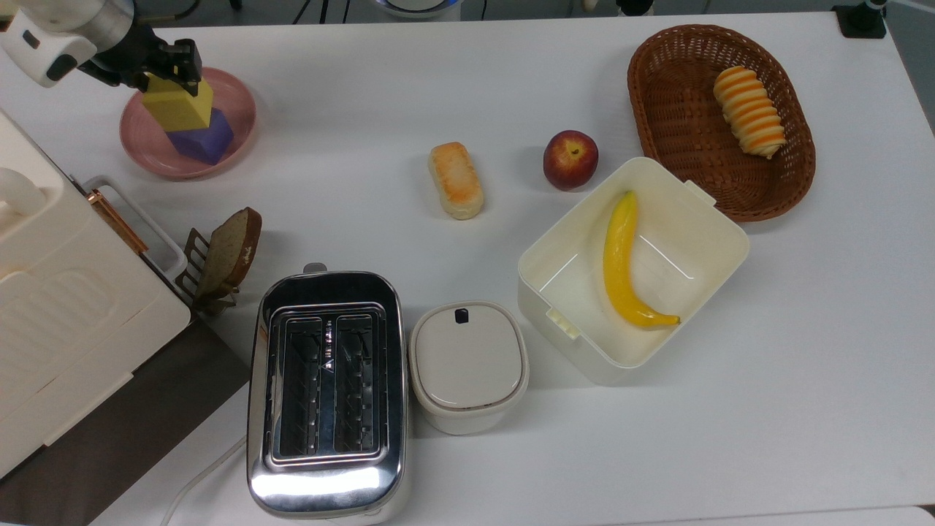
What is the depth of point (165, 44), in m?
0.746
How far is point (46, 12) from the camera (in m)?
0.595
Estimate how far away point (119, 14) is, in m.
0.647
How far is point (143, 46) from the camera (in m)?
0.708
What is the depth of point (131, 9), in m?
0.666
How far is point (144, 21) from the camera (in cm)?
71.6
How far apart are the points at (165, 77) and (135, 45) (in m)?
0.082
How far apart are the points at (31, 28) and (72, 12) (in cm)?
6.4
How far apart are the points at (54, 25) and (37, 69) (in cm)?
5.4
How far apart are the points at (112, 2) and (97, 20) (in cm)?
2.3
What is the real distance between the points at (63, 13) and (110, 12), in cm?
4.5
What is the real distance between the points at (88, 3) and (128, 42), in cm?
7.8
